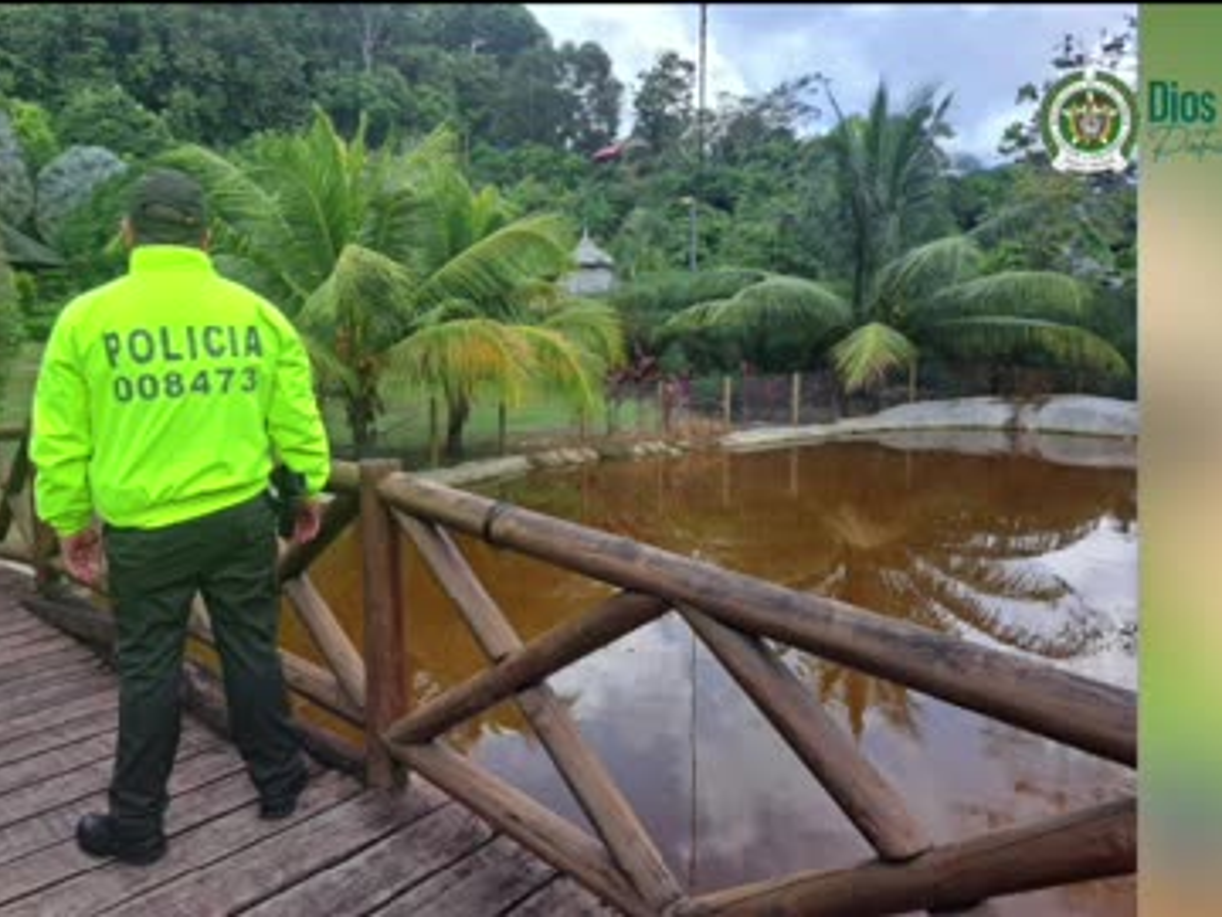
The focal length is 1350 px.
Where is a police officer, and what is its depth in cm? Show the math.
Location: (181, 497)
Opposite edges: (161, 850), (168, 171)
Size in pixels = √((168 - 161)² + (850 - 171)²) = 679 px
Actual size ≈ 159.2 cm
Distance from the camera = focal length × actual size / size in pixels = 1350 × 159.2 / 679 = 316.5 cm
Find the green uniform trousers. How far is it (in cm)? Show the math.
Location: (161, 646)
Opposite edges: (161, 826), (208, 514)
Size in pixels = √((208 - 161)² + (826 - 514)²) = 316 px
Actual size ≈ 78.7 cm
Distance from the camera = focal length × actual size / size in pixels = 1350 × 78.7 / 316 = 336.2 cm
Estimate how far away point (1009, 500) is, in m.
2.294
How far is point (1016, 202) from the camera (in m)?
2.164
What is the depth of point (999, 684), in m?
2.193
